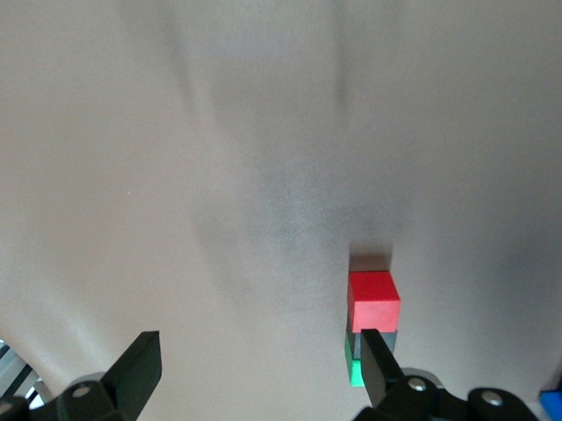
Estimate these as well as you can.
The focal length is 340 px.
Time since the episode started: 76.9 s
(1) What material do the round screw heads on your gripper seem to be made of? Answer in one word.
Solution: Metal
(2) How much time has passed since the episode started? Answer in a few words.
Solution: 76.9 s
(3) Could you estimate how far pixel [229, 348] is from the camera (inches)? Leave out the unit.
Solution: 13.4
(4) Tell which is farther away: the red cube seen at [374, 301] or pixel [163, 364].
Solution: pixel [163, 364]
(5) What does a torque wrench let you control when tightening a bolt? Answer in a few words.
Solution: The tightening torque applied
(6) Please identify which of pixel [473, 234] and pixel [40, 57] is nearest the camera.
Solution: pixel [40, 57]
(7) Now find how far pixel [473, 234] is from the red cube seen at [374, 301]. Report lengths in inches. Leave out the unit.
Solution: 3.8
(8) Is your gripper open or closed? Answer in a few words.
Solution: It is open
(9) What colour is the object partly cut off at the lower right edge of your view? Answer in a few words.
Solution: Blue
